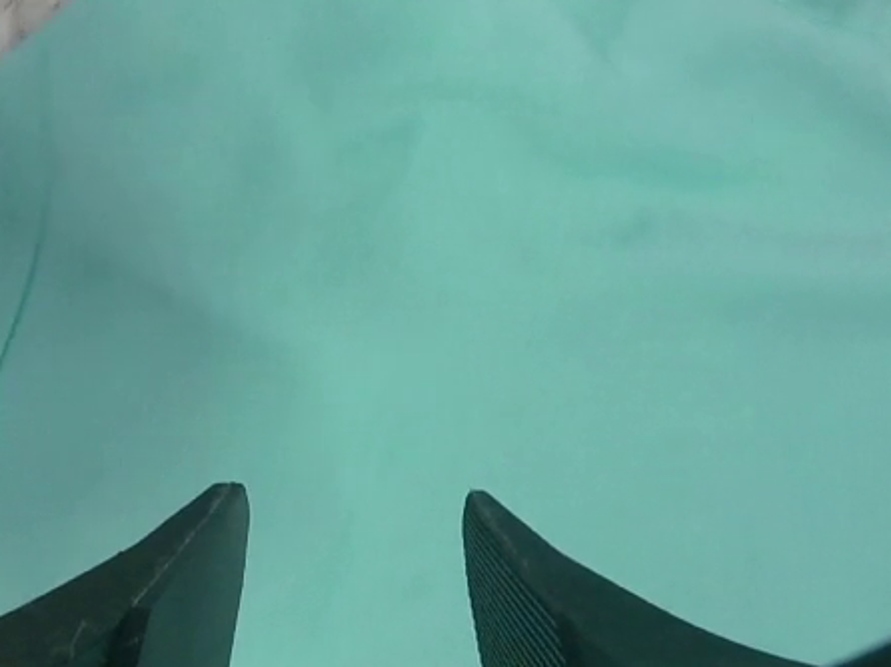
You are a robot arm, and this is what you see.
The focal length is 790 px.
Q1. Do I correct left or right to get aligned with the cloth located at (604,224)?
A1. right

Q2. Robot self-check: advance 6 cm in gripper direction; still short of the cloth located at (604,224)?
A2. yep

